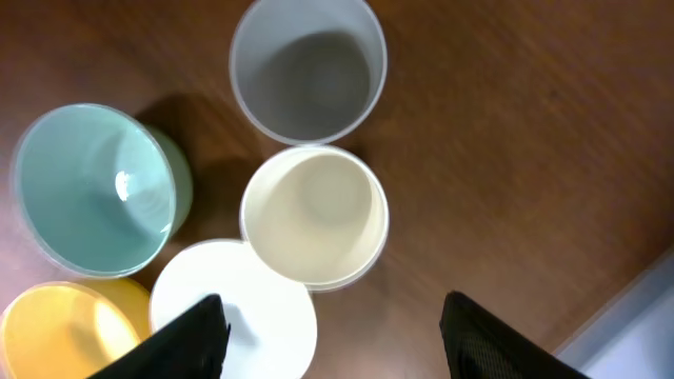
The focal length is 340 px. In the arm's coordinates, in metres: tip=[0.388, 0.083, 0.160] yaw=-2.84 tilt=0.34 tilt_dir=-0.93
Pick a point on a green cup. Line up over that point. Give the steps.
Green cup: pixel (101, 179)
Where the gripper would land: (361, 208)
Offset right in the image ≈ -0.217 m
Offset up in the image ≈ 0.016 m
Image right, in the arm's axes = (cos(yaw), sin(yaw)) = (cos(-2.84), sin(-2.84)) = (-0.955, -0.297)
Image up, in the arm's axes = (-sin(yaw), cos(yaw)) = (0.297, -0.955)
Move = offset right × image right + offset up × image up = -0.217 × (-0.955, -0.297) + 0.016 × (0.297, -0.955) = (0.212, 0.049) m
Target = tip + move = (0.388, 0.083) + (0.212, 0.049) = (0.600, 0.132) m
Length of the move = √(0.212² + 0.049²) = 0.218 m
Lined up before moving (within 0.02 m)? 0.218 ≥ 0.02, so no
